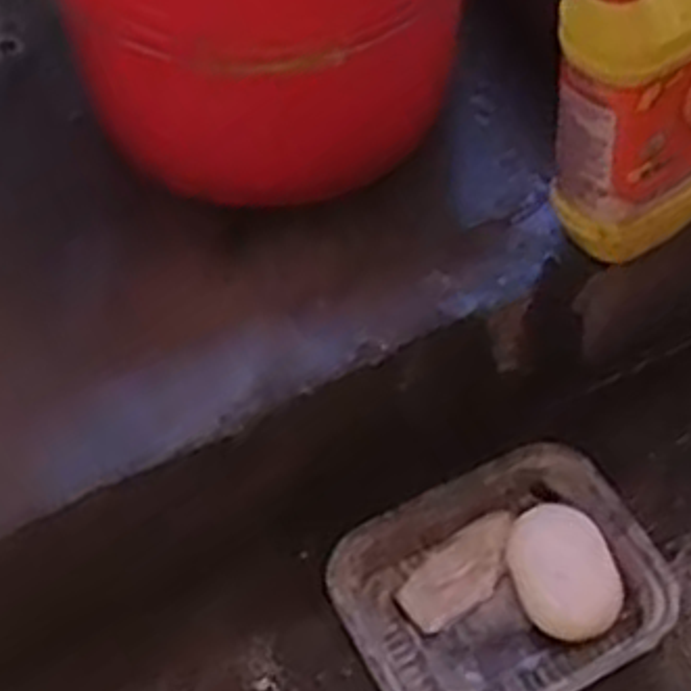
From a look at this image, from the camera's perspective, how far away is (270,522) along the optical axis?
79.2 cm

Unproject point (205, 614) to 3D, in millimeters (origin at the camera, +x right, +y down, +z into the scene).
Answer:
(-82, 159, 800)

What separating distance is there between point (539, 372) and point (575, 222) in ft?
0.39

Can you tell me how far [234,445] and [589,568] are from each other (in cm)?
22.6

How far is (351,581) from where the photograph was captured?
2.597 feet

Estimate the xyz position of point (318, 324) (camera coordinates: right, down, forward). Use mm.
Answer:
(-15, -12, 790)

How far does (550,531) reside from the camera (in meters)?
0.81

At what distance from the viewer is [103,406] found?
0.74 m

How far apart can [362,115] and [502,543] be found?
11.76 inches

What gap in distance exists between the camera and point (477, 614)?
0.80 metres

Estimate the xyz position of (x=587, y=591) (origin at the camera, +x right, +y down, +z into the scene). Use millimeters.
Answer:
(143, 145, 784)

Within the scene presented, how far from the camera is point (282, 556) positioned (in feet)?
2.67

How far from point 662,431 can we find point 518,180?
0.23m

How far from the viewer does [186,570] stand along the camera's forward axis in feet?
2.57

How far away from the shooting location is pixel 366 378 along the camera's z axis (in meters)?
0.77

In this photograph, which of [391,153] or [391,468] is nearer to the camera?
[391,468]

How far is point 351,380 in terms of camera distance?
757 millimetres

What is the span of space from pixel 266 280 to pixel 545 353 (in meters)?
0.21

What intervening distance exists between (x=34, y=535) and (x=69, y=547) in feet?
0.07
